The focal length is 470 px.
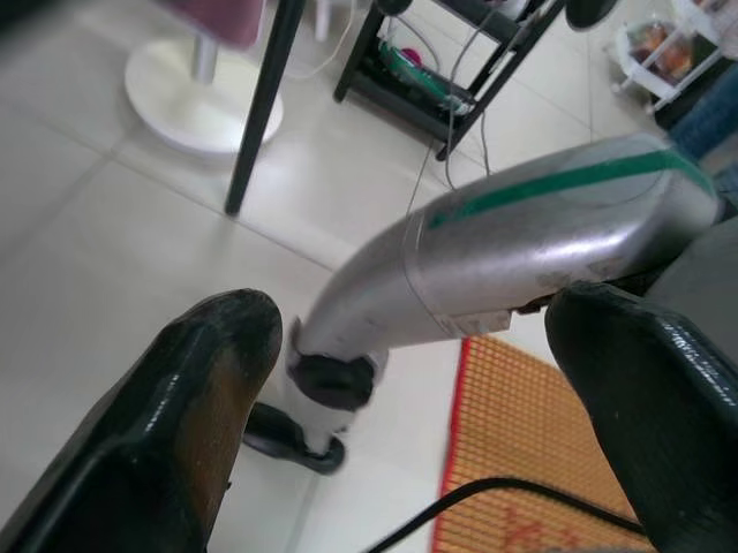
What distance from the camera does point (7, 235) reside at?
81.4cm

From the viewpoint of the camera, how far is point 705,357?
6.7 centimetres

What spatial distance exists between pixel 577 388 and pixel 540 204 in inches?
6.72

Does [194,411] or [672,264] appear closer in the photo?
[194,411]

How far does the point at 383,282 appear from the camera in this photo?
12.50 inches

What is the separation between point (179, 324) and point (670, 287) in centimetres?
21.5

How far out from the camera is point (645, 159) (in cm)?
23.0

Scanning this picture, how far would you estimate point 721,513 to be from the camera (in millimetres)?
62

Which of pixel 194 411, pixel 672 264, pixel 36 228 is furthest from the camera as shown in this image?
pixel 36 228

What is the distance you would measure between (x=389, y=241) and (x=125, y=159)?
0.792 metres

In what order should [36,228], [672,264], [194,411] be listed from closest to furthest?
[194,411]
[672,264]
[36,228]

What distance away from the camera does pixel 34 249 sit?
818 mm

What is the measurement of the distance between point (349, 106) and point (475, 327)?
3.350 feet

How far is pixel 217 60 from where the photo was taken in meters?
1.059

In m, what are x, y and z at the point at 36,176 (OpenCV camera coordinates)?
(-0.619, -0.179, 0.851)

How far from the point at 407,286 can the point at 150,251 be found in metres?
0.700

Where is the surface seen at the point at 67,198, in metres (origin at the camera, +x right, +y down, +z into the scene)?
(-0.563, -0.139, 0.852)

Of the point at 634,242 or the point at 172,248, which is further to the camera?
the point at 172,248

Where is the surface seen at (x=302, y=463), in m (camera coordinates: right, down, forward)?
(-0.112, 0.287, 0.715)

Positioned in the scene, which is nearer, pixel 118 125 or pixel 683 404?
pixel 683 404

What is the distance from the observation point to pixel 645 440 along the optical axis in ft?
0.242

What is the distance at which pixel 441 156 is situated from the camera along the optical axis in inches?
48.18
